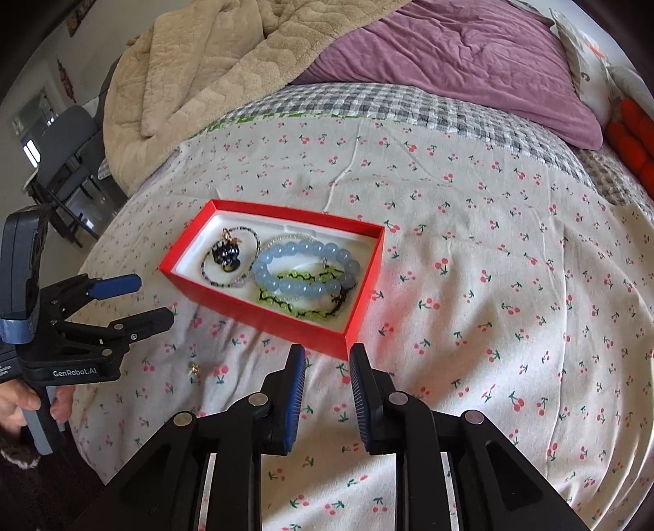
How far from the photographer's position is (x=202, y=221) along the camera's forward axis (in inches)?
8.80

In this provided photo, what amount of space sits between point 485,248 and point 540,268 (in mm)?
69

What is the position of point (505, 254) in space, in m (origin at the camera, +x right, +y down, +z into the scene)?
(0.175, -0.033, 0.202)

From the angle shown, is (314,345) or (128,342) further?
(314,345)

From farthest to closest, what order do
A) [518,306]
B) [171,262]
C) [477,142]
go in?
1. [477,142]
2. [171,262]
3. [518,306]

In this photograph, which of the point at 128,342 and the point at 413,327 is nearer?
the point at 128,342

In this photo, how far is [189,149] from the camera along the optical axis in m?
0.425

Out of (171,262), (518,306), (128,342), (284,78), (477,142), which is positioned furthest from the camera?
(284,78)

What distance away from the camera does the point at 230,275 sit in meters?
0.200

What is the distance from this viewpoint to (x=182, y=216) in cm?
30.2

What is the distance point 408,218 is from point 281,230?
0.129m

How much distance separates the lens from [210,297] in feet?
0.605

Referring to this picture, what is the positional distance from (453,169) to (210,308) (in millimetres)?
326

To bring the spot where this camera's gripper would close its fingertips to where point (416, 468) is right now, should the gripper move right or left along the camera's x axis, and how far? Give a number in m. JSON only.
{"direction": "right", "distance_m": 0.020}

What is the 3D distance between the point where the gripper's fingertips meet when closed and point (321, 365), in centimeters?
6.2

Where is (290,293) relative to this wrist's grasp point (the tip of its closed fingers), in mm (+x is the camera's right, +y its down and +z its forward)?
(-27, -32, 47)

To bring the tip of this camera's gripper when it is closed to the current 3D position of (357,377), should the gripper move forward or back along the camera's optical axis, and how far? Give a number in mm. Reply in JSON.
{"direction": "back", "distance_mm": 39}

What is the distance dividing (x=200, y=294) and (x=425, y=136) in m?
0.330

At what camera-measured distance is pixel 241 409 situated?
0.230ft

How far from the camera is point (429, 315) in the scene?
0.193 meters

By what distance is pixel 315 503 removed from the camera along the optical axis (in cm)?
11.7

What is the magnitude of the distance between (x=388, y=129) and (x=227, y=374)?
0.349 metres

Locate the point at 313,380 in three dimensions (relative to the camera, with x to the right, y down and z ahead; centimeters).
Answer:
(-1.1, 7.0, 18.1)

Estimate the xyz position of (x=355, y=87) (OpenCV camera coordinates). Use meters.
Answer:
(0.054, -0.387, 0.373)

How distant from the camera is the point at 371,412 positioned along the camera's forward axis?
71mm

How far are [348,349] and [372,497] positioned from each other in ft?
0.367
